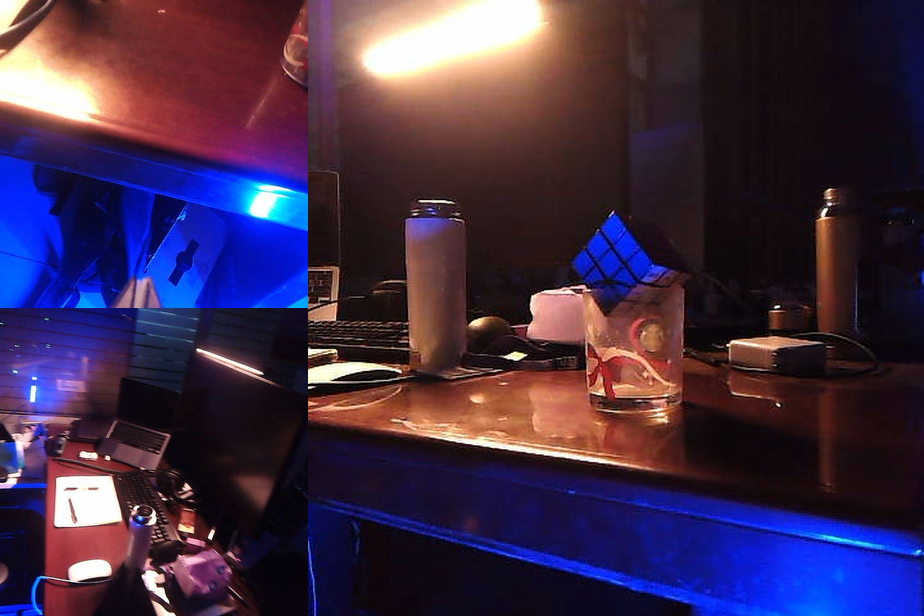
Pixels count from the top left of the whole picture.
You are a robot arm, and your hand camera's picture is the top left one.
Q1. How far away from the viewer does the point at [293, 121] sit? Report lengths in cm. Round it. Spell it out.
A1. Twenty-eight centimetres.

Q2. Is the point at [167, 69] more remote from the camera than the point at [24, 168]? Yes or no?
A2. No.

Q3. Give an estimate of the distance between the point at [17, 38] and the point at [293, 121]. Report lengths in cm. Round it. Spell it out.
A3. Twenty-five centimetres.

Q4. Please report the distance between the lens and the point at [17, 38]. Report lengths in cm. Round it. Spell it out.
A4. Thirty centimetres.

Q5. depth from camera for the point at [119, 134]
Report lengths in cm. Round it. Spell it out.
A5. Twenty-five centimetres.

Q6. Straight-line distance, the point at [99, 68] to the point at [119, 134]? Report lengths in cm. Round it. Spell it out.
A6. Seven centimetres.

Q7. Where along the depth axis is the point at [99, 68], counting from the camera? Report lengths in cm. Round it. Spell it out.
A7. Twenty-nine centimetres.

Q8. I need the actual distance from the point at [120, 99] to the point at [167, 69], not the on-screen one. Report lengths in cm. Round it. Spell it out.
A8. Six centimetres.

